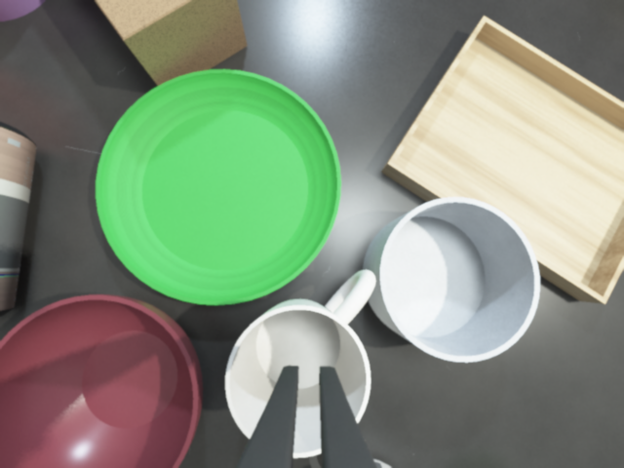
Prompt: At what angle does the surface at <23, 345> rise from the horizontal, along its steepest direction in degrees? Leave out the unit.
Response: 75

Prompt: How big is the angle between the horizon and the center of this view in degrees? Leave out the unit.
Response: 83

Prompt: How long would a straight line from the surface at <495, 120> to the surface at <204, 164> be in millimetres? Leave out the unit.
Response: 235

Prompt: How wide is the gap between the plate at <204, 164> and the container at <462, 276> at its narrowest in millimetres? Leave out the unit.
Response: 32

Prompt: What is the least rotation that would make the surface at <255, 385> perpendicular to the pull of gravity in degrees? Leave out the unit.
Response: 87

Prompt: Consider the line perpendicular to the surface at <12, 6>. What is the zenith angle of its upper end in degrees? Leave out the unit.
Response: 90

